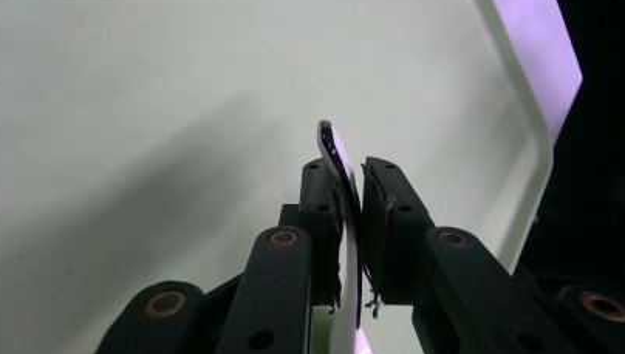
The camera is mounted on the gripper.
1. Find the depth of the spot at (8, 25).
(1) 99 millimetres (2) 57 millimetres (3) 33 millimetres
(1) 99 millimetres
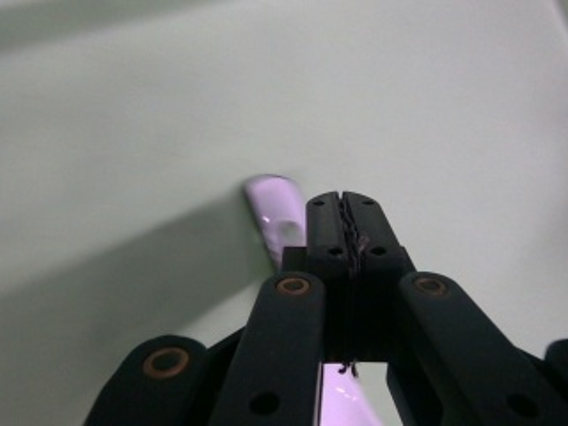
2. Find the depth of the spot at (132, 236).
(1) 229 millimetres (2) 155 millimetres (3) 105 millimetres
(3) 105 millimetres
